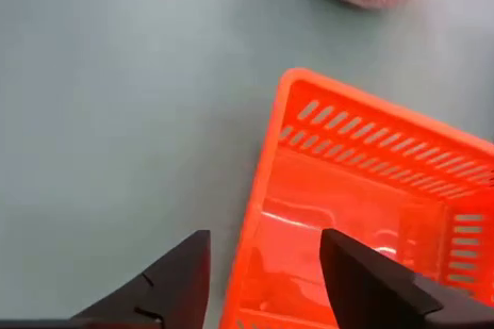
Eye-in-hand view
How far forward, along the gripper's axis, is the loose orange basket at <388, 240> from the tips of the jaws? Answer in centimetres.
around 6.7 centimetres
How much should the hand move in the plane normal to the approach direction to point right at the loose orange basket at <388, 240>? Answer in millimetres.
67 millimetres right, then 35 millimetres down
